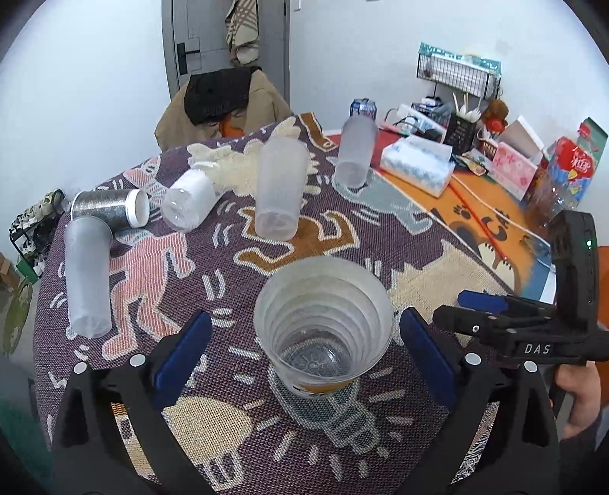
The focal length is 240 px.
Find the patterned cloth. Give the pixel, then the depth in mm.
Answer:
(236, 432), 153 mm

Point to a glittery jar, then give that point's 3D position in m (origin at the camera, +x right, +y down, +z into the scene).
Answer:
(109, 208), at (-0.299, -0.059, 0.268)

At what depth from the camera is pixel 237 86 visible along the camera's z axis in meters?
0.742

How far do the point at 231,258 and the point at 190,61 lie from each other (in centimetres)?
159.5

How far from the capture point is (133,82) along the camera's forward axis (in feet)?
3.036

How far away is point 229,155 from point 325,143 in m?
0.225

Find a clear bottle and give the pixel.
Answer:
(190, 199)

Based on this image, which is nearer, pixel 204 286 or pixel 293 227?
pixel 204 286

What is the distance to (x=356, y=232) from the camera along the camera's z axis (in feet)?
1.056

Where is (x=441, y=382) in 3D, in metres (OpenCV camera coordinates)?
(0.051, 0.051, 0.067)

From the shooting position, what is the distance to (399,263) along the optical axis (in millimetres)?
285

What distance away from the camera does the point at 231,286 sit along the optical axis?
0.259 metres

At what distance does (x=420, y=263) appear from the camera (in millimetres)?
284

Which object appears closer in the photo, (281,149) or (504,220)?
(281,149)

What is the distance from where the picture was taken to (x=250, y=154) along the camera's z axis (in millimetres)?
467

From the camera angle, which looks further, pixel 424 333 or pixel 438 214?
pixel 438 214

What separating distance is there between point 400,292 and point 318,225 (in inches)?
5.68

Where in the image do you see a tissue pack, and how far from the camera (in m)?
(419, 163), 0.391 m

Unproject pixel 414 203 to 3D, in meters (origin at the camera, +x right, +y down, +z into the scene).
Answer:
(0.189, -0.076, 0.370)

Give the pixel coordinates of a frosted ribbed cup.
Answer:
(323, 329)

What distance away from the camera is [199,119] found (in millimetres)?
808

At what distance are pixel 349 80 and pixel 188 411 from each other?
1428mm
